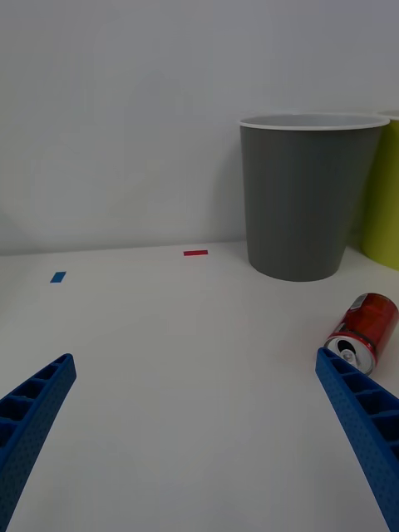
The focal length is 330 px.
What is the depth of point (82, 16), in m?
0.481
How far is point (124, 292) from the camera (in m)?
0.517
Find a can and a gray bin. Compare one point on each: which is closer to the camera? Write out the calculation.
Can: at (364, 330), depth ≈ 33.8 cm
Gray bin: at (300, 208), depth ≈ 44.9 cm
Comparison: 33.8 < 44.9
Closer: can
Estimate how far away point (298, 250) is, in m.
0.486
